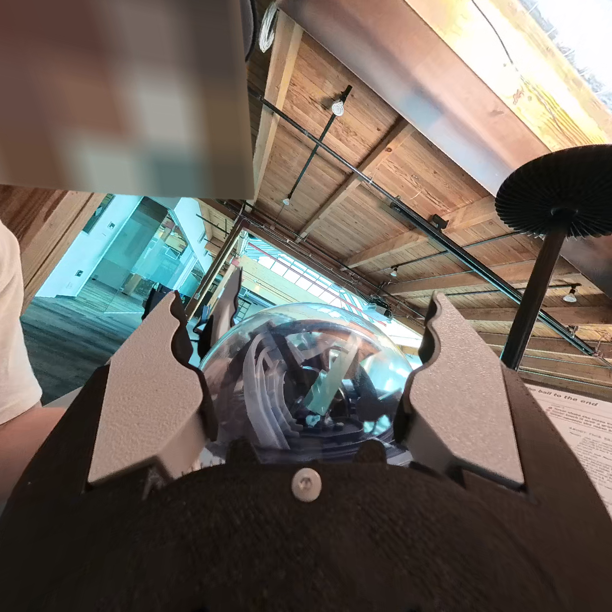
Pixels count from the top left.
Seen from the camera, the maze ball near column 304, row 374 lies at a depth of 13.7 centimetres.
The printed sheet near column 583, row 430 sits 35.7 centimetres from the camera.
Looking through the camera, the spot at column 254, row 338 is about 14.8 centimetres away.
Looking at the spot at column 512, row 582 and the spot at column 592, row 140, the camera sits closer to the spot at column 512, row 582.
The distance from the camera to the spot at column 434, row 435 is 6.2 centimetres.
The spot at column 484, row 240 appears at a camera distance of 340.0 centimetres.
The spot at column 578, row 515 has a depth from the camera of 4.9 centimetres.
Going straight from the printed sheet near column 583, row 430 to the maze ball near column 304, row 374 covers 46.5 centimetres.
